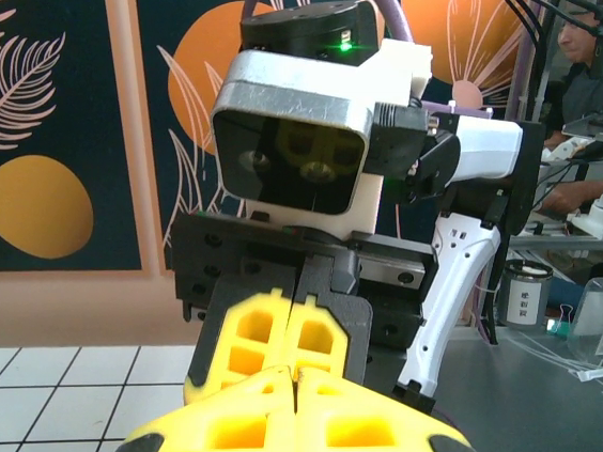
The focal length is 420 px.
Which object, pixel <435, 157> or pixel <81, 193>, has more distance to the camera?
=> Pixel <81, 193>, it's more distant.
Pixel <256, 87> — depth (inches)? No need to be exact.
=> It's about 4 in away.
What's the z-distance of pixel <531, 436> from the camera (inches)? No need to be exact.
=> I'd estimate 22 in.
I need the actual distance from pixel <435, 157> to pixel <81, 193>, not the on-screen one. In inches, please. No need to be exact.
=> Just about 24 in.
camera to pixel <360, 361> distance pls
In inches, please. No need to be exact.
=> It's about 5 in away.
please estimate depth for pixel <377, 341>
In inches, please. No need to be exact.
=> Around 7 in.
